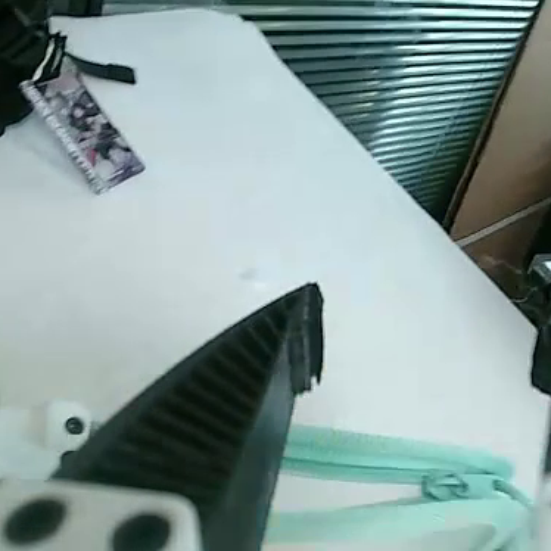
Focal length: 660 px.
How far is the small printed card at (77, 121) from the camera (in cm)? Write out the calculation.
Actual span ≈ 9.5 cm
Edge pixels: (48, 79), (120, 182)
Span in pixels = √((120 - 48)² + (182 - 79)²) = 126 px
Depth = focal length × actual span / span in pixels = 660 × 9.5 / 126 = 49.8 cm
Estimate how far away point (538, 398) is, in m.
0.498
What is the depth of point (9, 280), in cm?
42.3
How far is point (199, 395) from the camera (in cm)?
9.8
